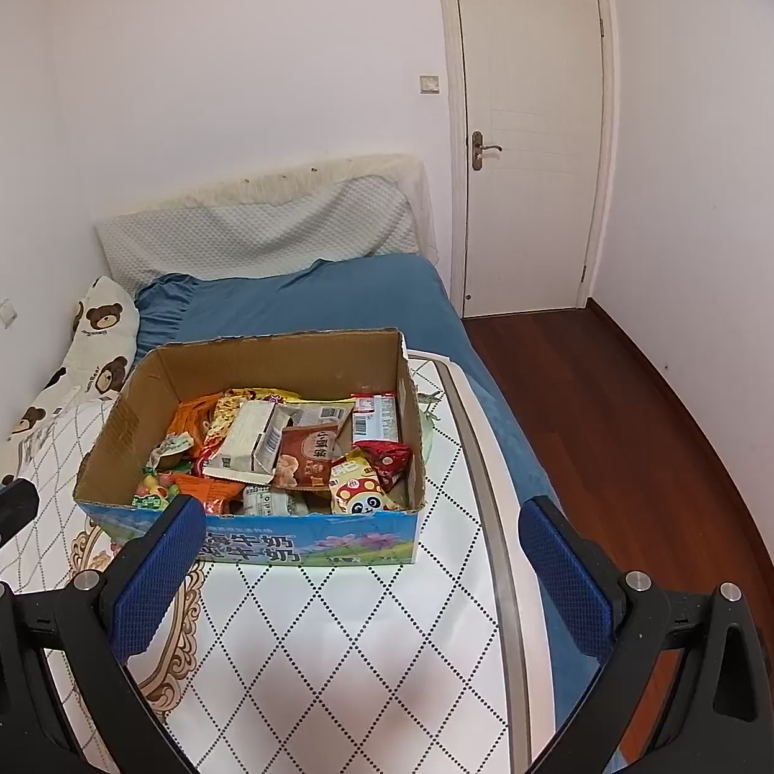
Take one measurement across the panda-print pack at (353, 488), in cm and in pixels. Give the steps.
Actual size ≈ 5.4 cm
Endpoints: (331, 501), (379, 475)
Apparent size = √((379 - 331)² + (501 - 475)²) = 55 px
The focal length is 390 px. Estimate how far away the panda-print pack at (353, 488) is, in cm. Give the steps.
Distance from the camera = focal length × actual size / apparent size = 390 × 5.4 / 55 = 38.3 cm
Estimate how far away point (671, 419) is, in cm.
130.5
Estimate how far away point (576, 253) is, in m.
1.772
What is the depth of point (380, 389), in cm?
49.9
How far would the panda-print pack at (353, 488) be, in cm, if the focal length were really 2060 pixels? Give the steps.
Distance from the camera = focal length × actual size / apparent size = 2060 × 5.4 / 55 = 202.3 cm
